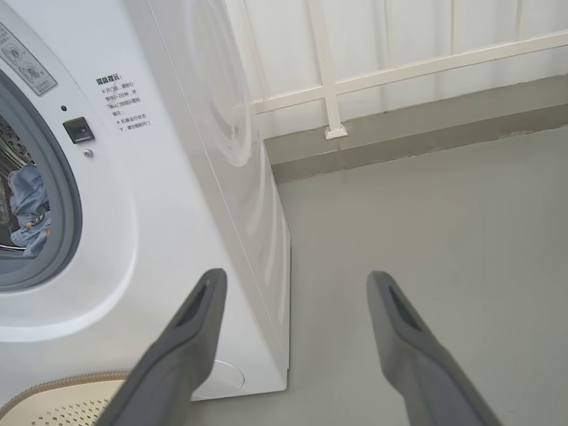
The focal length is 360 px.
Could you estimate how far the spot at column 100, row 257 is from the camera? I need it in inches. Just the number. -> 15.9
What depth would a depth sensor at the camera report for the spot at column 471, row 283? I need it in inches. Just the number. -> 23.5
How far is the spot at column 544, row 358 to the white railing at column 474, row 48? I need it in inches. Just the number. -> 36.0
